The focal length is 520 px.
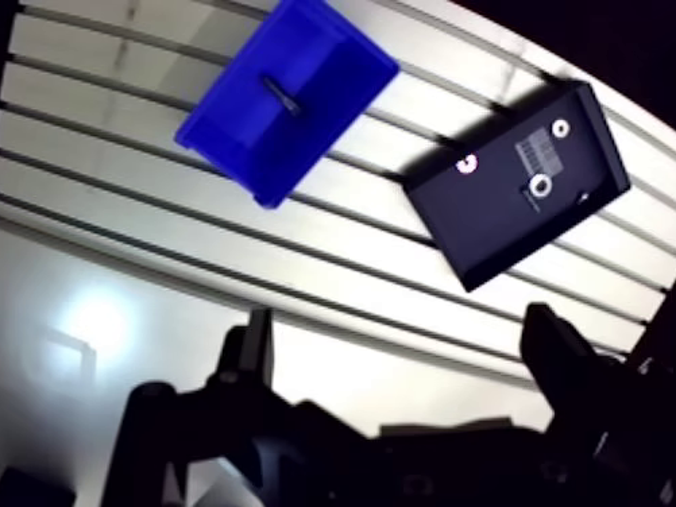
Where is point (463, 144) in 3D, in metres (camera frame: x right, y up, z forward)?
(0.120, 0.103, 0.478)

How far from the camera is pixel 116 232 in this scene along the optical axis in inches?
19.57

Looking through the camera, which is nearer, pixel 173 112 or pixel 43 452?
pixel 173 112

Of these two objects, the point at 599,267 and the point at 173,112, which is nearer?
the point at 173,112

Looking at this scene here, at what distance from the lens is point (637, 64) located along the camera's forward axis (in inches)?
53.13

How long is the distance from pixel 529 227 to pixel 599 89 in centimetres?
16.1

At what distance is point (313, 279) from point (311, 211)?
74 mm

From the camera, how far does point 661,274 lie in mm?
550

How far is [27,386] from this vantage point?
55.4cm

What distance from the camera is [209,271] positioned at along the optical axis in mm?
516

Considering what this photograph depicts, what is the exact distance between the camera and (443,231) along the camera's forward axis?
1.654 feet

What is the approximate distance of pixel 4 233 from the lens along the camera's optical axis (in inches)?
18.44

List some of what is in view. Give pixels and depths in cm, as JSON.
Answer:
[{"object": "black tray", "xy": [490, 229], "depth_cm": 50.6}, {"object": "dark bolt", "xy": [284, 96], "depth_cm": 43.3}]

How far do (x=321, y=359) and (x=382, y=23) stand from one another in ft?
1.141

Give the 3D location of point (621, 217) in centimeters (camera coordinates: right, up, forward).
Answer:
(31.6, 4.0, 51.5)

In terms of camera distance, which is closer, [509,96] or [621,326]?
[509,96]

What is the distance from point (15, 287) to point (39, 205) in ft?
0.335

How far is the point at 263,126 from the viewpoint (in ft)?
1.493
